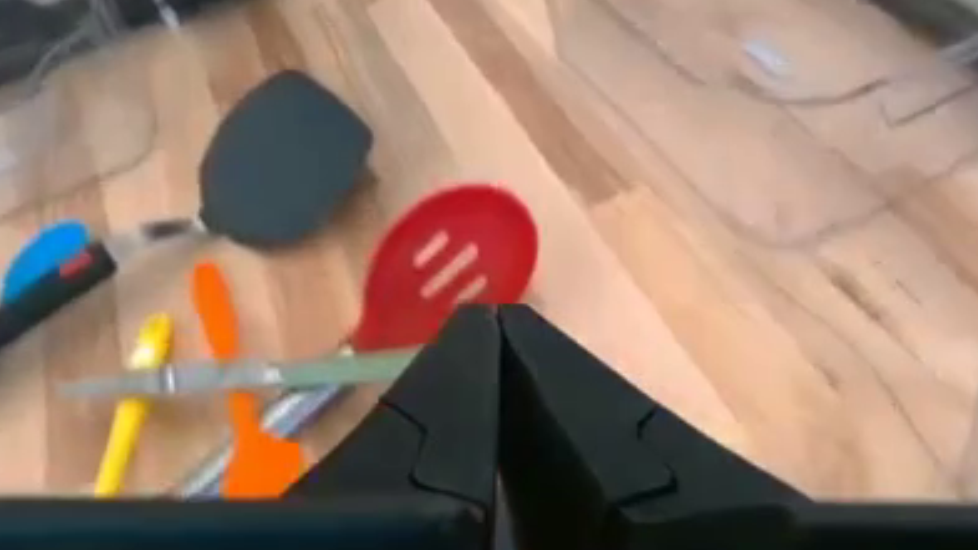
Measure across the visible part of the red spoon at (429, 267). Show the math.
Real size: about 9.2 cm
Edge pixels: (365, 297), (532, 220)
Apparent size = sqrt((532 - 365)^2 + (297 - 220)^2) = 184 px
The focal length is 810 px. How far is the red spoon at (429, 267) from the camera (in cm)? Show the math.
Depth = focal length * real size / apparent size = 810 * 9.2 / 184 = 40.5 cm
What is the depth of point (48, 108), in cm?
59.3
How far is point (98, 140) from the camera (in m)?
0.568
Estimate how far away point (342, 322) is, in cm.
42.9
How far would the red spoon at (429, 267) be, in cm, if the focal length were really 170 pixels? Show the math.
Depth = focal length * real size / apparent size = 170 * 9.2 / 184 = 8.5 cm
